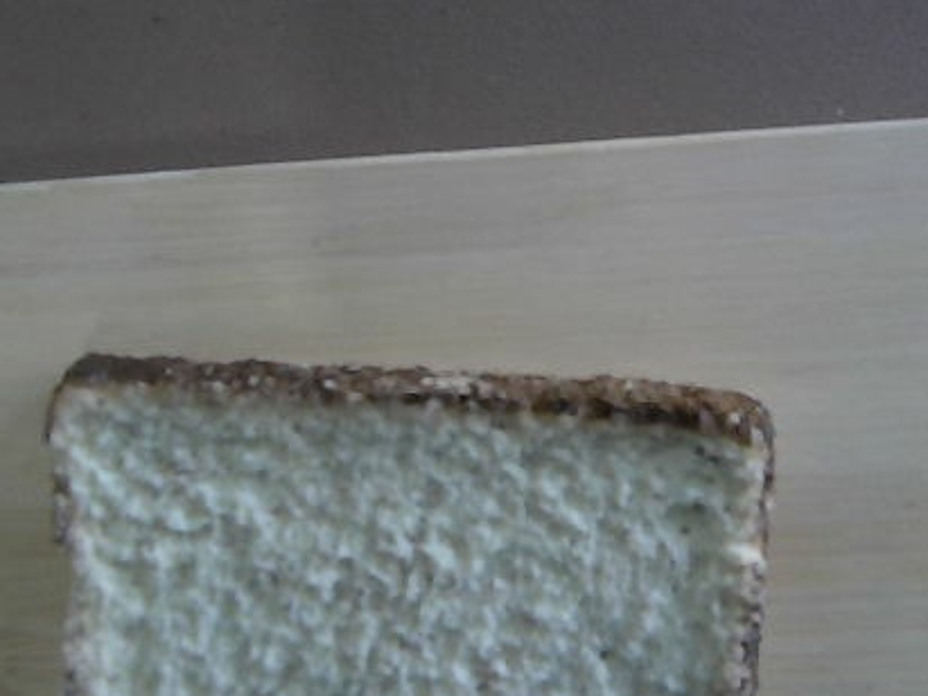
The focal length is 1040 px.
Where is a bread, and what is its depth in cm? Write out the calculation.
Location: (448, 581)
Edge pixels: (75, 575), (762, 575)
Apparent size = 762 - 75 = 687 px
True size ≈ 10.3 cm
Distance from the camera = focal length * true size / apparent size = 1040 * 10.3 / 687 = 15.6 cm
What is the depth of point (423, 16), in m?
0.182
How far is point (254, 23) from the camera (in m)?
0.184
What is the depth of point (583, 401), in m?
0.153
